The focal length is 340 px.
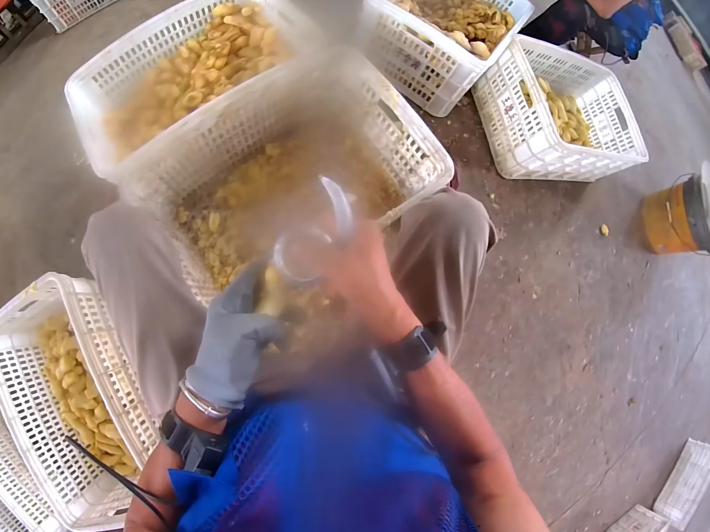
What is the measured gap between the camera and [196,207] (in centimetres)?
75.3

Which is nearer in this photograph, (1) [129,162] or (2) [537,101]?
(1) [129,162]

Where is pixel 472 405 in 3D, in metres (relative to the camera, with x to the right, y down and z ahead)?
(0.129, 0.146, 0.325)

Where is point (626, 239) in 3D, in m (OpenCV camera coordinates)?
(1.167, -0.148, 1.095)

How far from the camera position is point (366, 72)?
0.584 m

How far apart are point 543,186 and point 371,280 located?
94.6 centimetres

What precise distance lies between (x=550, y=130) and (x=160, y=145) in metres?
0.836

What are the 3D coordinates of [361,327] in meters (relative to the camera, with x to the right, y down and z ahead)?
(0.006, 0.059, 0.322)

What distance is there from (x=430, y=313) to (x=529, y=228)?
722 millimetres

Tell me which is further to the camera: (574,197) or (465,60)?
(574,197)

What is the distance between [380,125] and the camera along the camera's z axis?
0.676 m

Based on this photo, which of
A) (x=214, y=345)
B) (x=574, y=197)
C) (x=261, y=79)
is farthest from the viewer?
(x=574, y=197)

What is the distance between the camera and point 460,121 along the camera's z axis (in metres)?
0.918

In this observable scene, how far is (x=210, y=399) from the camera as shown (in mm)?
275

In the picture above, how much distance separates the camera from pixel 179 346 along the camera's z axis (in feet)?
1.171

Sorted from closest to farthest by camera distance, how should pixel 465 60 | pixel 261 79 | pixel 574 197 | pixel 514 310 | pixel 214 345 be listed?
pixel 214 345
pixel 261 79
pixel 465 60
pixel 514 310
pixel 574 197

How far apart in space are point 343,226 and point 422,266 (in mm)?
131

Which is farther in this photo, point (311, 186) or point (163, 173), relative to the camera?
point (311, 186)

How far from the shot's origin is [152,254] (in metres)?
0.345

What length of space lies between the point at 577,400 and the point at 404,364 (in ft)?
3.368

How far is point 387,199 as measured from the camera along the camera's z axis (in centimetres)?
84.0

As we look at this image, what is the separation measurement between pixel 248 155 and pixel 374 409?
2.196 ft

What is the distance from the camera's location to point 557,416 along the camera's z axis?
0.902 metres
